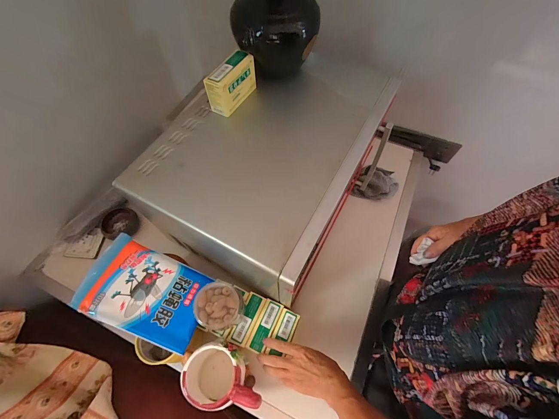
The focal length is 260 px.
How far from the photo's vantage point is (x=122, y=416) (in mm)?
531

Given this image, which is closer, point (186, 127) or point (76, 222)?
point (186, 127)

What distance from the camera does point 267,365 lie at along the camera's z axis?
0.478 metres

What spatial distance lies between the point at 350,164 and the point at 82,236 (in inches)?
26.71

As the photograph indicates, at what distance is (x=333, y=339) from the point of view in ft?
1.936

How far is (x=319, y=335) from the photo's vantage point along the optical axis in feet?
1.946

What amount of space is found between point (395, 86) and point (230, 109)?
0.365m

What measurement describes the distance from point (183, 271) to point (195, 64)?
868 mm

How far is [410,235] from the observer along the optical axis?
3.401 feet

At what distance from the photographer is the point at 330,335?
0.594 meters

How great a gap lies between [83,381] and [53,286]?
0.234 metres

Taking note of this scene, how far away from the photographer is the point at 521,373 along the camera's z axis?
0.527ft

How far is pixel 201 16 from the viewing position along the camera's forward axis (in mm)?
761

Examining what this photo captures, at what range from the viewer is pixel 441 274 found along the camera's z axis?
0.929 feet

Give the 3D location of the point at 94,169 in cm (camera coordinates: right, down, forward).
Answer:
(-61.7, -13.3, 86.7)

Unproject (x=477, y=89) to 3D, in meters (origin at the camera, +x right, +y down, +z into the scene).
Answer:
(0.673, -0.410, 0.881)

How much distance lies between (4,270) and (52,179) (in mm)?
288

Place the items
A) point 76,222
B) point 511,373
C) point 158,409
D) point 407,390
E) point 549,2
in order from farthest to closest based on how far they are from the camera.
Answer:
1. point 549,2
2. point 76,222
3. point 158,409
4. point 407,390
5. point 511,373

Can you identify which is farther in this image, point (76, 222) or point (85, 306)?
point (76, 222)

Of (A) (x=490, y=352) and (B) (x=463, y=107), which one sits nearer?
(A) (x=490, y=352)

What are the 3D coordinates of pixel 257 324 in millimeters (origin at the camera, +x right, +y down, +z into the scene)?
(-45, 238, 534)

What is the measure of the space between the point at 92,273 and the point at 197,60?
0.864 metres

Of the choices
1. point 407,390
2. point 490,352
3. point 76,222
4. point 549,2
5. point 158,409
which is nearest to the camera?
point 490,352
